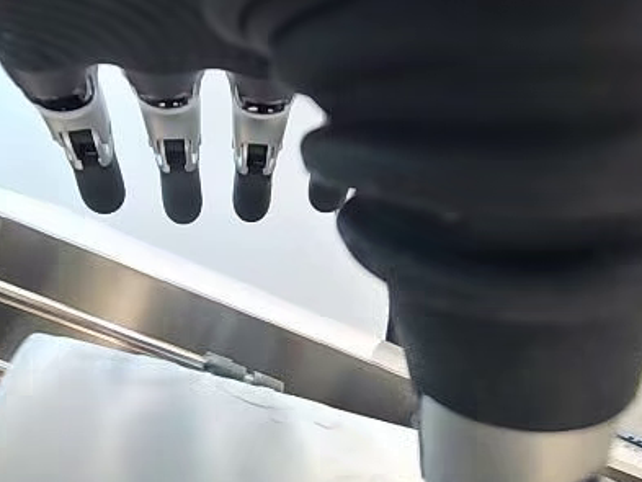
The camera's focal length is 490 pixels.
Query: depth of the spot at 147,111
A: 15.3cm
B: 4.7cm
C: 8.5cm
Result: A
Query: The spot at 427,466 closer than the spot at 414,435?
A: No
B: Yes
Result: B
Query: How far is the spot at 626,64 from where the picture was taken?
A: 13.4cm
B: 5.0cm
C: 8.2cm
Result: B
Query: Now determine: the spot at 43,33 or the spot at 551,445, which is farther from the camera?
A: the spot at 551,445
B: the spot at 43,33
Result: B
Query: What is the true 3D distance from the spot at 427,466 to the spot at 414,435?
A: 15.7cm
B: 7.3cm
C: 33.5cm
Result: B
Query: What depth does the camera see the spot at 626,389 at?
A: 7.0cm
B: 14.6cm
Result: A
